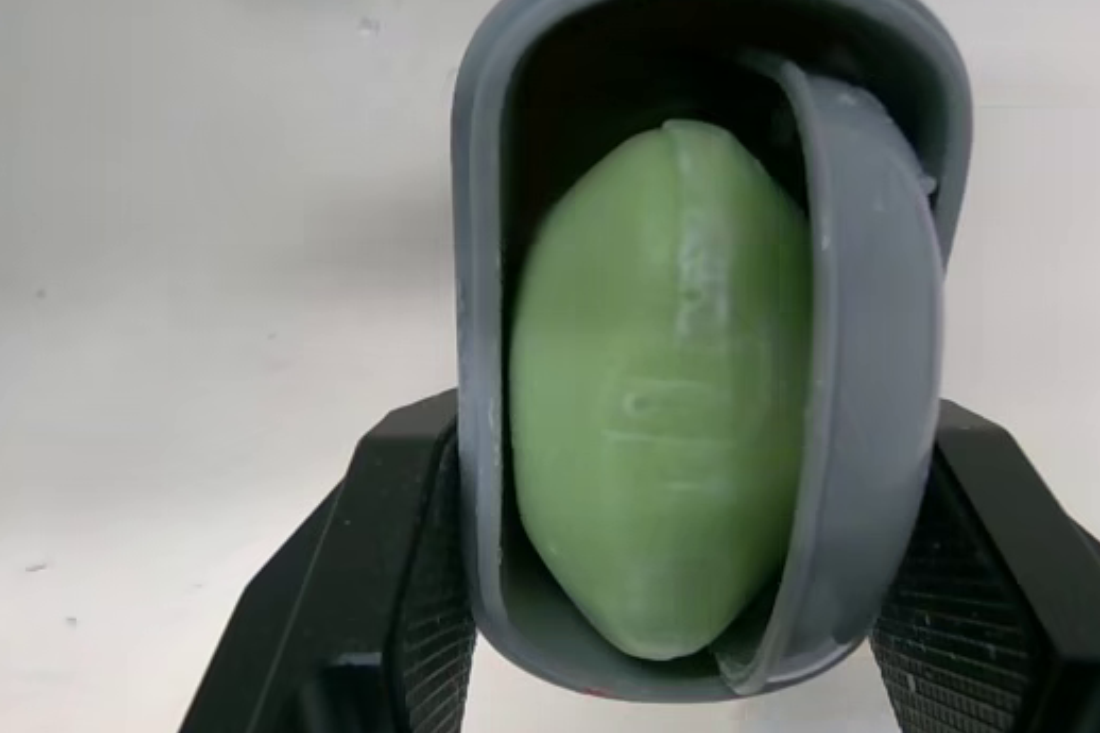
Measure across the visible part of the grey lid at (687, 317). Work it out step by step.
Physical size ≈ 3.8 cm
Edge pixels: (459, 317), (939, 317)
Apparent size = 939 - 459 = 480 px
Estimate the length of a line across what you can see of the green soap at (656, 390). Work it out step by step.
Physical size ≈ 4.3 cm
Edge pixels: (638, 656), (676, 122)
Apparent size = sqrt((676 - 638)^2 + (656 - 122)^2) = 535 px
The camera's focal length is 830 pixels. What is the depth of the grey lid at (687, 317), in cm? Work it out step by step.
Distance from the camera = focal length * physical size / apparent size = 830 * 3.8 / 480 = 6.6 cm
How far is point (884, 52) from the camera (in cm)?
6.7
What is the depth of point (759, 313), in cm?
6.1
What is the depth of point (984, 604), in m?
0.06
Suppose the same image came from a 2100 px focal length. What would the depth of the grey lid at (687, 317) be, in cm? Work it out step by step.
Distance from the camera = focal length * physical size / apparent size = 2100 * 3.8 / 480 = 16.6 cm
